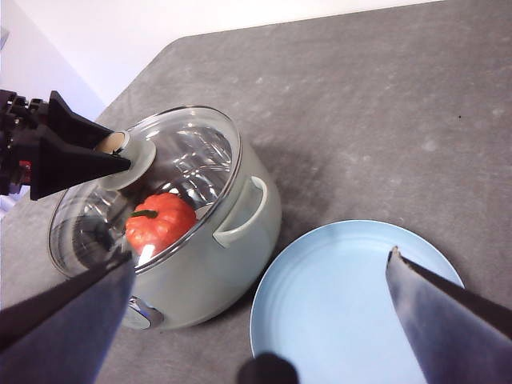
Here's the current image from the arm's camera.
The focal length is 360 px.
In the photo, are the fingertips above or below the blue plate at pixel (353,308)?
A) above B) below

A

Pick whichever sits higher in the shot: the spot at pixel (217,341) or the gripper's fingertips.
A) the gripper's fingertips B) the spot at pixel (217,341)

A

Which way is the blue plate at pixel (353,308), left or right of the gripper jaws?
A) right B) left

A

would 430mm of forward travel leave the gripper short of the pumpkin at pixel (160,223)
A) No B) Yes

A

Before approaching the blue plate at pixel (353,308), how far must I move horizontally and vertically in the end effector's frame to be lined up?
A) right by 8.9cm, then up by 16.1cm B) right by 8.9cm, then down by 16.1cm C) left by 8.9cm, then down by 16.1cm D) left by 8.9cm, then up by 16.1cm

B

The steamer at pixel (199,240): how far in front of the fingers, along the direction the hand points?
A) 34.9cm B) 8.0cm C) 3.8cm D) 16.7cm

D

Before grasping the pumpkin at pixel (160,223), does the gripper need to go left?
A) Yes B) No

A

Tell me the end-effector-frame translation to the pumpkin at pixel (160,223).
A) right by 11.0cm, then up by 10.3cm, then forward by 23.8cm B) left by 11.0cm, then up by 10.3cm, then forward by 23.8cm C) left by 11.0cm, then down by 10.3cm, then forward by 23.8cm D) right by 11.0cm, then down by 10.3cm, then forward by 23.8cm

C

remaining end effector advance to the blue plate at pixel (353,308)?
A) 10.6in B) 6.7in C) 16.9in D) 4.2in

B

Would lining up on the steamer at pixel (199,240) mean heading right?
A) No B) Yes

A

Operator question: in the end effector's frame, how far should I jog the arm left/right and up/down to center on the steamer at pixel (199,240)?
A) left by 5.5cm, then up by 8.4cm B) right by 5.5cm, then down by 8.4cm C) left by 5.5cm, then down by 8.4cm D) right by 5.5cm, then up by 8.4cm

C

